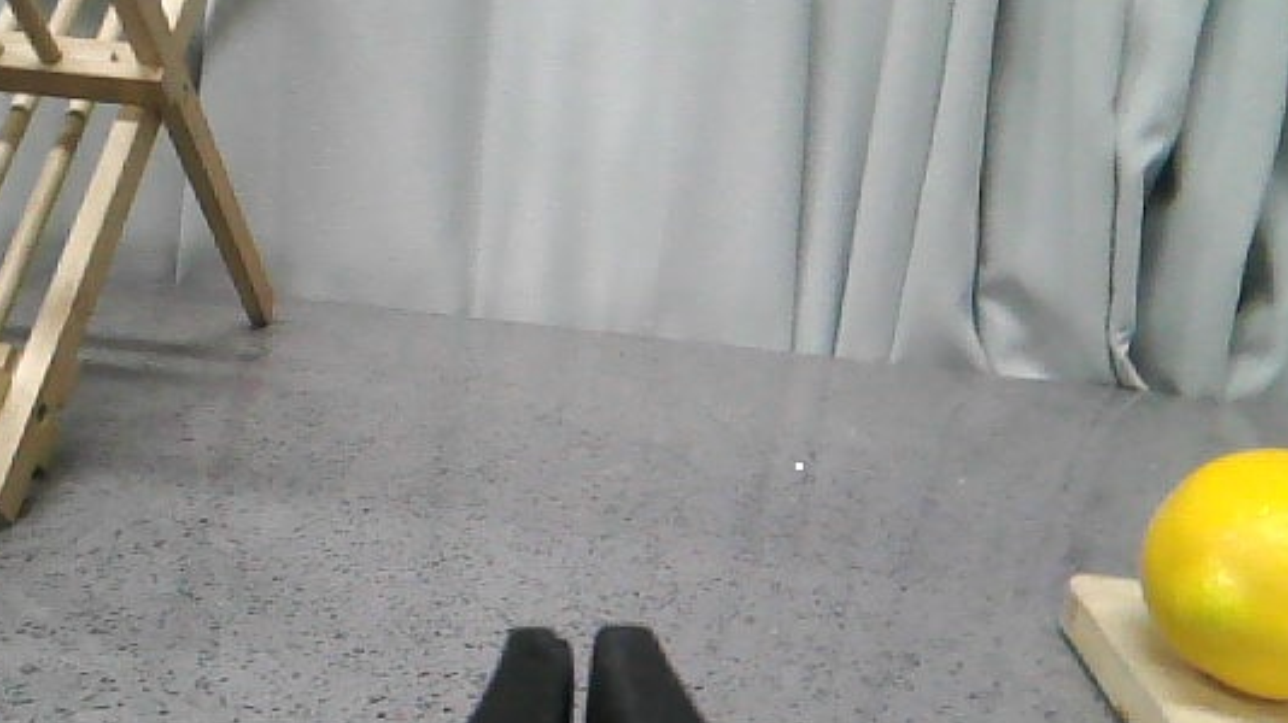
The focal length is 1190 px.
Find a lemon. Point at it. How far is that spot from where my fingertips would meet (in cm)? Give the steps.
Where the fingertips would meet: at (578, 711), depth ≈ 11.6 cm
Lemon: at (1248, 543), depth ≈ 30.5 cm
Ahead = object depth - fingertip depth = 30.5 - 11.6 = 18.9 cm
Right of the fingertips ≈ 16.9 cm
Down from the fingertips ≈ 1.0 cm
Distance = √(ahead² + right² + down²) = √(18.9² + 16.9² + 1.0²) = 25.4 cm
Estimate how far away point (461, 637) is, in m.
0.352
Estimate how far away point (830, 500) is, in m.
0.487
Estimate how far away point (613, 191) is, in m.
0.698
